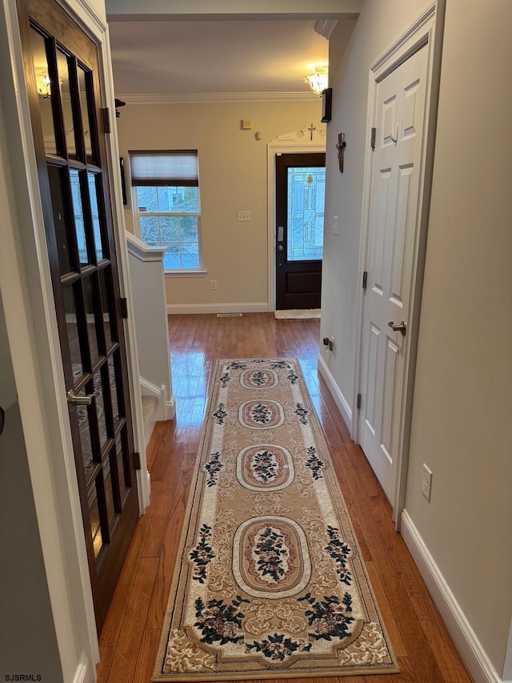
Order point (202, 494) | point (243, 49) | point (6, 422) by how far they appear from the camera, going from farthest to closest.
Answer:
point (243, 49), point (202, 494), point (6, 422)

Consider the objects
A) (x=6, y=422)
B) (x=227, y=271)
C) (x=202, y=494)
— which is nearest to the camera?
(x=6, y=422)

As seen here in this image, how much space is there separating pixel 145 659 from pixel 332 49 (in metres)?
3.84

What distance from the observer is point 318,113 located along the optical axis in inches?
233

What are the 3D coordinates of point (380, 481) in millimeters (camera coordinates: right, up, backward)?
(675, -760, -2535)

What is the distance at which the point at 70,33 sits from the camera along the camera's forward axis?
4.91 ft

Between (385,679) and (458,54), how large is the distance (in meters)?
2.05

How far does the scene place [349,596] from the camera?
1822 mm

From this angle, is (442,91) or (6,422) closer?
(6,422)

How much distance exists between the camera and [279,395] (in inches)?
147

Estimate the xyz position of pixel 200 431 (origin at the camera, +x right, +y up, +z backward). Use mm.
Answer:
(-383, -617, -3215)

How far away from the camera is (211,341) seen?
528 cm

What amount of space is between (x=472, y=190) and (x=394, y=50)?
1.08 metres

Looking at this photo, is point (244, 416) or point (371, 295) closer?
point (371, 295)

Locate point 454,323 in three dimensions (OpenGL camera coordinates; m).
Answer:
(0.68, 0.06, -1.60)

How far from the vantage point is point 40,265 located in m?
1.18

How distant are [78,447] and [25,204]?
0.74m

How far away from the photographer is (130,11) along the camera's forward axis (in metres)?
2.67

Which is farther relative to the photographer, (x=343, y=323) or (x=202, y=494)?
(x=343, y=323)

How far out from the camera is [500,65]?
1287 millimetres

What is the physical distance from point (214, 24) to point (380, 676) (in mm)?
4012

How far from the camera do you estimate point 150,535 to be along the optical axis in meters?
2.20

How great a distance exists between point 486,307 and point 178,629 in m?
1.53
